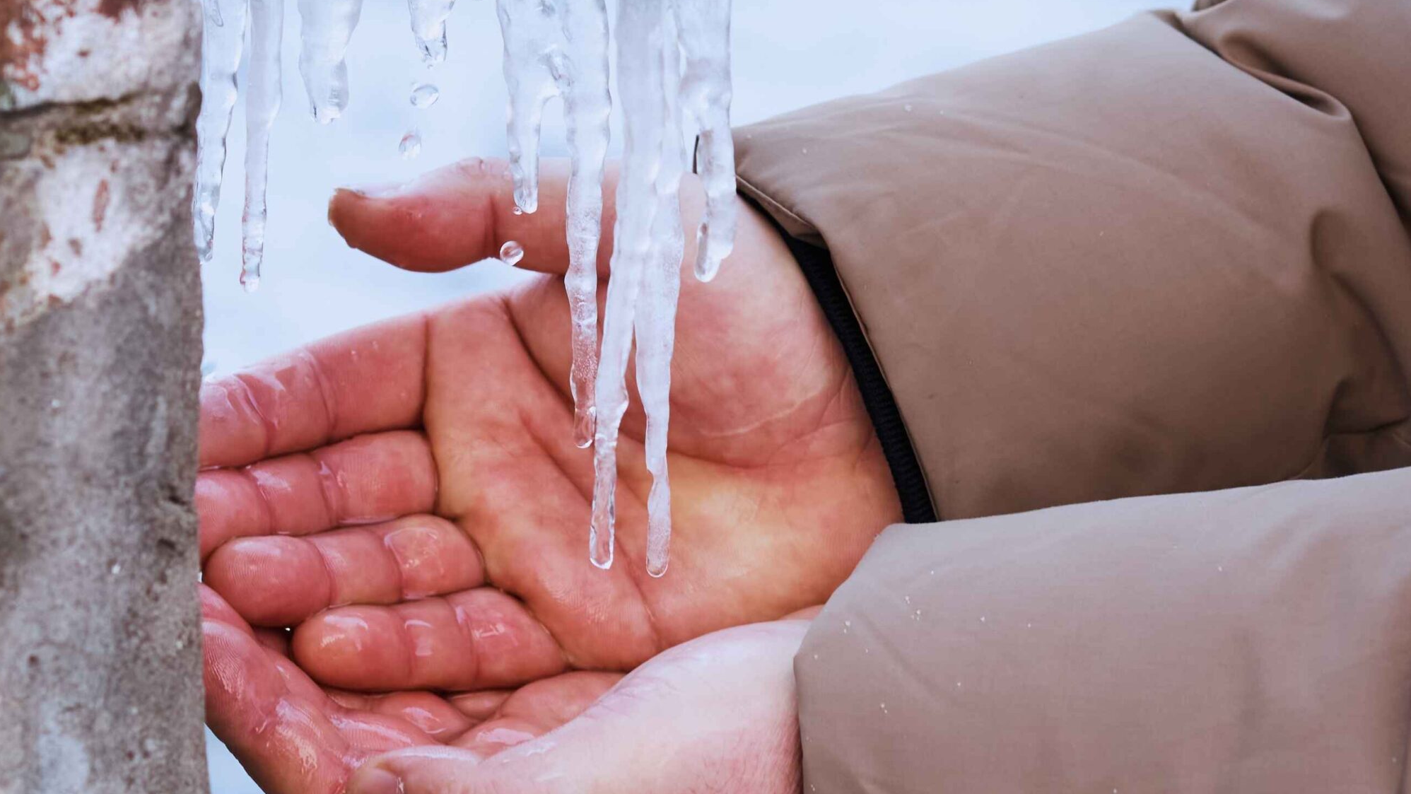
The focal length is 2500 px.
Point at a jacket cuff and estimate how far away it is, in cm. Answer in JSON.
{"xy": [867, 377], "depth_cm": 64.9}
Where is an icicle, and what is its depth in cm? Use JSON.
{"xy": [639, 240], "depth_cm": 52.6}
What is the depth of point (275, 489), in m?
0.612
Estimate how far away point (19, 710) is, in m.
0.441
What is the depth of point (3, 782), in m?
0.441
